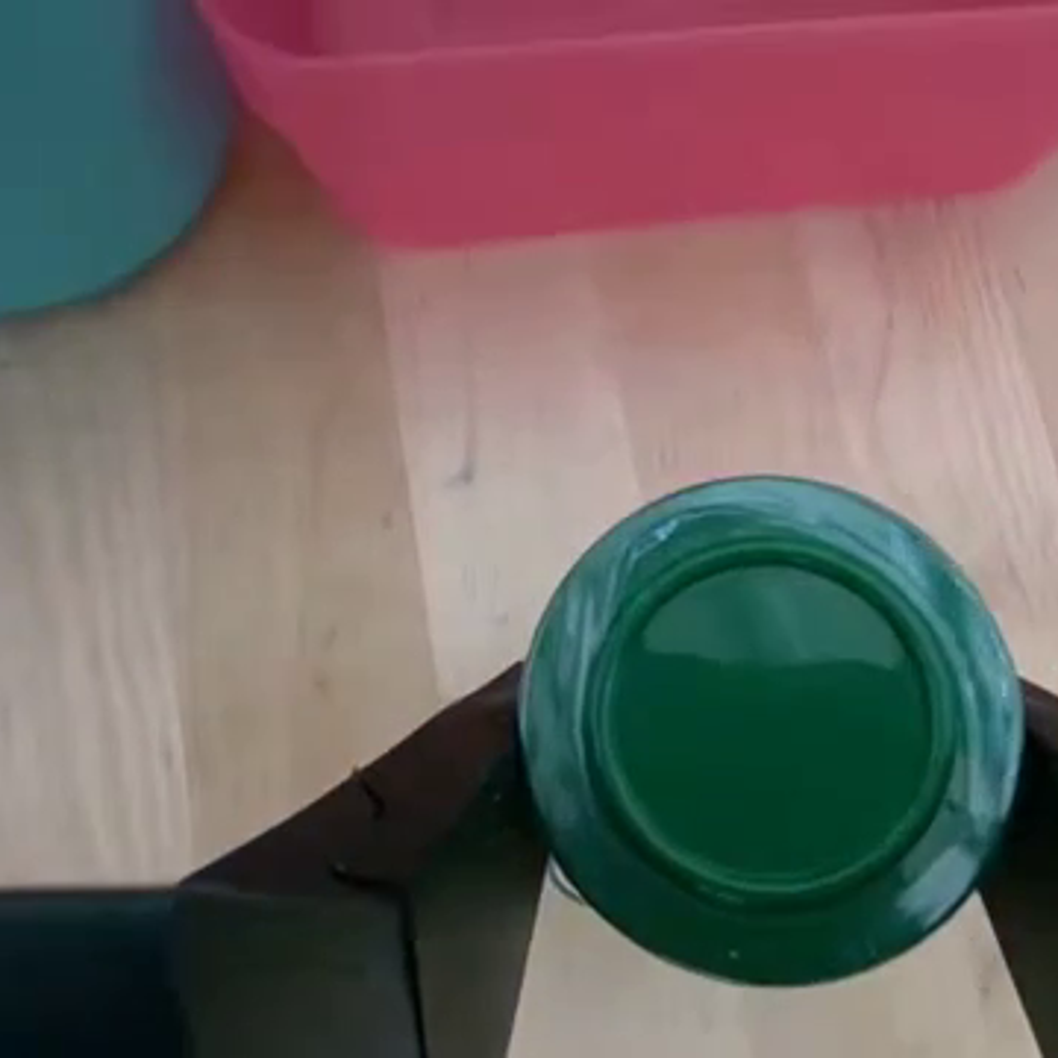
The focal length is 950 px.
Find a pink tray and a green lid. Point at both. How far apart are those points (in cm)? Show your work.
Pink tray: pixel (489, 119), depth ~ 15.7 cm
Green lid: pixel (771, 715), depth ~ 7.9 cm
Offset in the image plane ~ 9.2 cm
Depth offset = 15.7 - 7.9 = 7.8 cm
Straight-line distance = sqrt(offset in the image plane**2 + depth offset**2) = sqrt(9.2**2 + 7.8**2) = 12.1 cm
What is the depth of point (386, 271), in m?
0.203
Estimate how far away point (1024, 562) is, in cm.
20.6
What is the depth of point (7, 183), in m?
0.142
